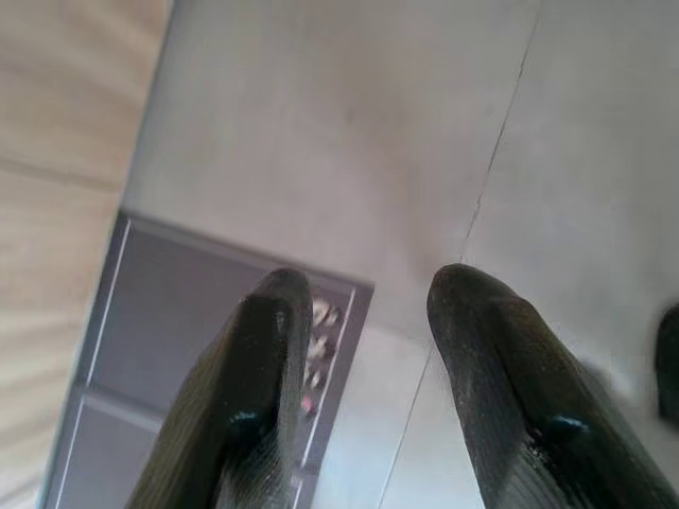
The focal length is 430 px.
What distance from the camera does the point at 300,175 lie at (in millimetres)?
678

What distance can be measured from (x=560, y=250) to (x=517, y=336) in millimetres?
607

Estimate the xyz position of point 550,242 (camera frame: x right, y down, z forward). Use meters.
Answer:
(0.298, -0.016, 0.605)

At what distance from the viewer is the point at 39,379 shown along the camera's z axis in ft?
2.218

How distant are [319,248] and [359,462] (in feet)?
1.115

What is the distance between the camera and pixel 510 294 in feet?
0.257

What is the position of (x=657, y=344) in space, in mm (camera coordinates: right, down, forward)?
(432, 124, 577)

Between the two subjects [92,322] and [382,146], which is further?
[92,322]

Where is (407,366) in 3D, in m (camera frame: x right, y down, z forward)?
(0.100, 0.171, 0.644)

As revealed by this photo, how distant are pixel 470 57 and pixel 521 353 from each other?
66.0 centimetres

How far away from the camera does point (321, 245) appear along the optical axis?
26.40 inches

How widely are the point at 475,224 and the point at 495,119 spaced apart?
0.156 metres

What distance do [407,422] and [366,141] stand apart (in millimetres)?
435

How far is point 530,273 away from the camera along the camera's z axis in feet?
2.001

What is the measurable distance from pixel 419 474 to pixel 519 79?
1.986ft

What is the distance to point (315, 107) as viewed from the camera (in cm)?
67.3

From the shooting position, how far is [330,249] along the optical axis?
66.8 cm

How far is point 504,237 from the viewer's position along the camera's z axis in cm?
61.7

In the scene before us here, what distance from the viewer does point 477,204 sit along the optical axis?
24.54 inches

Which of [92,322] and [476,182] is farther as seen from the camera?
[92,322]
